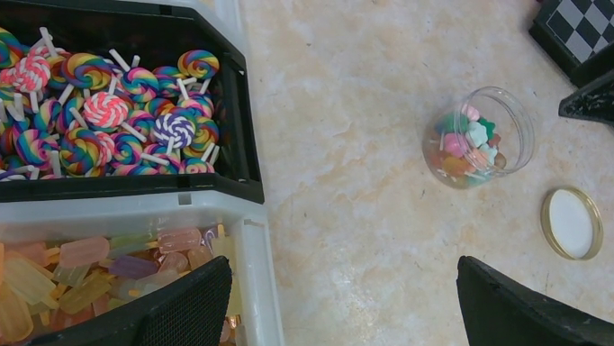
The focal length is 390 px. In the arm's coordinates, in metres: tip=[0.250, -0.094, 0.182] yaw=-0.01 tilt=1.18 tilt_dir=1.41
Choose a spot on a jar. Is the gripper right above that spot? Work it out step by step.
Jar: pixel (479, 137)
Spot straight below the gripper: (277, 295)
Error right in the picture ≈ 0.179 m
Error up in the picture ≈ 0.149 m
Picture right, in the arm's axes = (cos(yaw), sin(yaw)) = (cos(-0.01), sin(-0.01)) = (1.000, -0.010)
Picture up, in the arm's axes = (-sin(yaw), cos(yaw)) = (0.010, 1.000)
Move = error right × picture right + error up × picture up = 0.179 × (1.000, -0.010) + 0.149 × (0.010, 1.000) = (0.180, 0.147) m
Goal = tip + move = (0.250, -0.094) + (0.180, 0.147) = (0.430, 0.053) m
Distance to move = √(0.180² + 0.147²) = 0.232 m
Lined up (within 0.02 m)? 0.232 ≥ 0.02, so no
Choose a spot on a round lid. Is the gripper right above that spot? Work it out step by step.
Round lid: pixel (572, 223)
Spot straight below the gripper: (277, 295)
Error right in the picture ≈ 0.343 m
Error up in the picture ≈ 0.096 m
Picture right, in the arm's axes = (cos(yaw), sin(yaw)) = (cos(-0.01), sin(-0.01)) = (1.000, -0.010)
Picture up, in the arm's axes = (-sin(yaw), cos(yaw)) = (0.010, 1.000)
Move = error right × picture right + error up × picture up = 0.343 × (1.000, -0.010) + 0.096 × (0.010, 1.000) = (0.344, 0.093) m
Goal = tip + move = (0.250, -0.094) + (0.344, 0.093) = (0.594, -0.001) m
Distance to move = √(0.344² + 0.093²) = 0.356 m
Lined up (within 0.02 m)? 0.356 ≥ 0.02, so no
